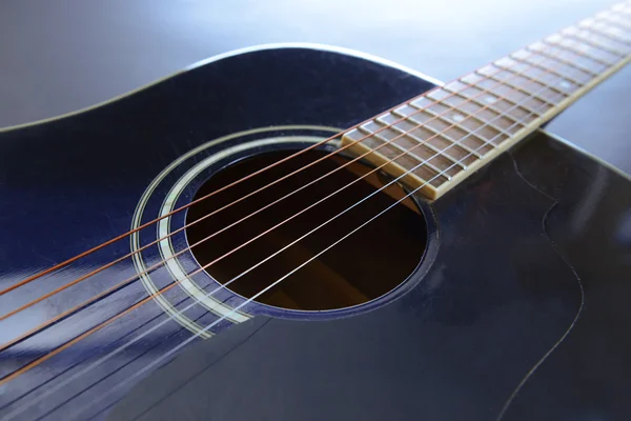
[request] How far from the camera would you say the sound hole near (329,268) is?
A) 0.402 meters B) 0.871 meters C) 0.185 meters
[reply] A)
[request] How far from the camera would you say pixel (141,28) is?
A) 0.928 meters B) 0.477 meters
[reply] B)
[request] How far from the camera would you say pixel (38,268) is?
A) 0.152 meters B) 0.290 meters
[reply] B)
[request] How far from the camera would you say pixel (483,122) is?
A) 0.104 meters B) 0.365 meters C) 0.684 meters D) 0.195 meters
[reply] B)
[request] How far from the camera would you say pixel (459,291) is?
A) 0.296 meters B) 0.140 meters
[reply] A)
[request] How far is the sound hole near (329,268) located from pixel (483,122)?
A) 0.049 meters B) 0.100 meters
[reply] B)
